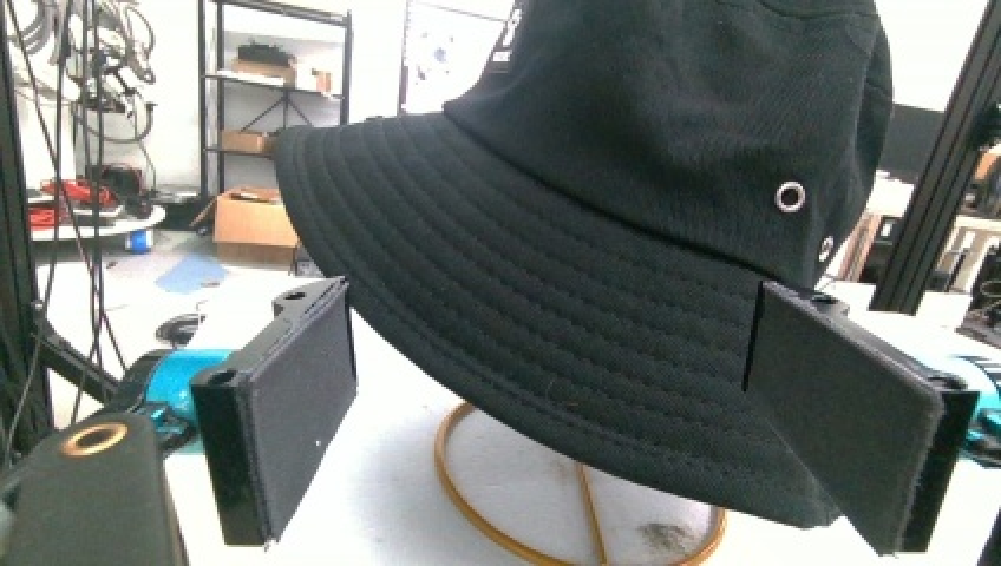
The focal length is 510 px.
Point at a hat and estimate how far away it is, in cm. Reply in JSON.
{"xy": [558, 222], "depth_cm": 15.8}
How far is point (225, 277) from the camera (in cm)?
229.6
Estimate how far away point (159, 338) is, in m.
1.682
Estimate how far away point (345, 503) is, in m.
0.237
